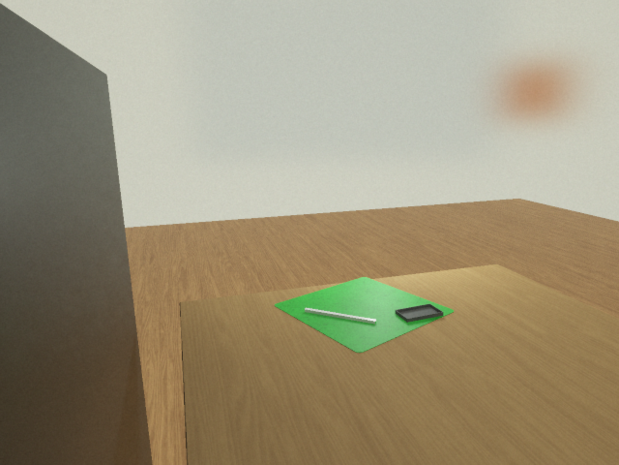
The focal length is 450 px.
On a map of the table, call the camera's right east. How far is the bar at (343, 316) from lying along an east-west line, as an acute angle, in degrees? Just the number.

24

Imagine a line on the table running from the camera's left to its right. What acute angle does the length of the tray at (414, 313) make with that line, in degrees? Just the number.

21

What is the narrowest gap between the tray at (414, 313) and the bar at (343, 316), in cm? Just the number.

7.0

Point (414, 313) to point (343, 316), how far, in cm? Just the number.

18.5

